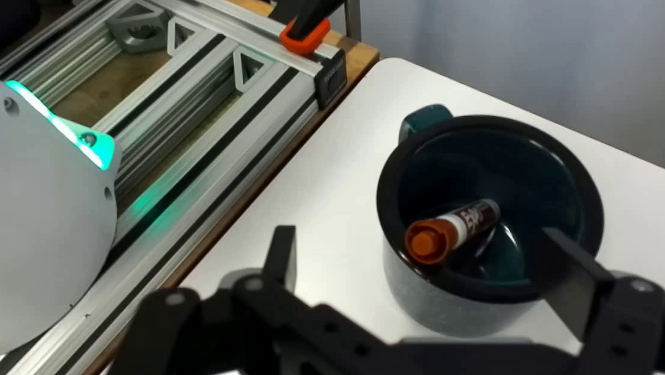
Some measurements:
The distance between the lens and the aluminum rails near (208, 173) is 29 centimeters.
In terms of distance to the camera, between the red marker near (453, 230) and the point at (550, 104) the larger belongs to the point at (550, 104).
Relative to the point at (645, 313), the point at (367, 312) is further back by 18 centimeters.
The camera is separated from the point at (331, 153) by 34 centimeters.
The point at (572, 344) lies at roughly 25 centimeters from the camera.
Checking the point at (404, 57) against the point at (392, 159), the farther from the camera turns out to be the point at (404, 57).
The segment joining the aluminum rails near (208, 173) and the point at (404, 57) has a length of 103 centimeters.
